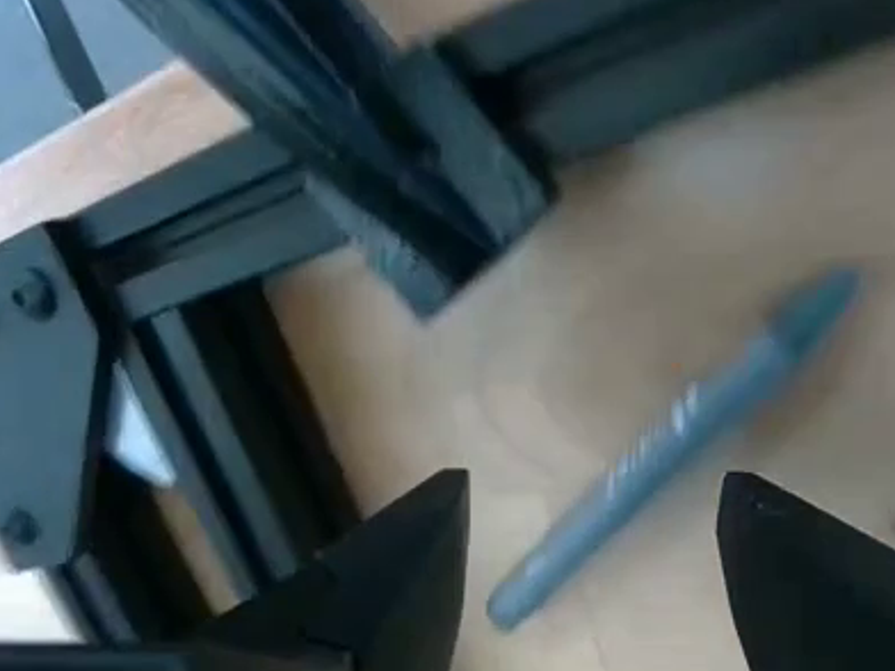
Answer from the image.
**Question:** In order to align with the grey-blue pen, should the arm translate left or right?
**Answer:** Right.

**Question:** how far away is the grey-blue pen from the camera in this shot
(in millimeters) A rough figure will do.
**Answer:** About 120 mm.

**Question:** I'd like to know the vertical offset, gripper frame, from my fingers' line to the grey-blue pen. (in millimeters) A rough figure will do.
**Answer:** Up: 4 mm.

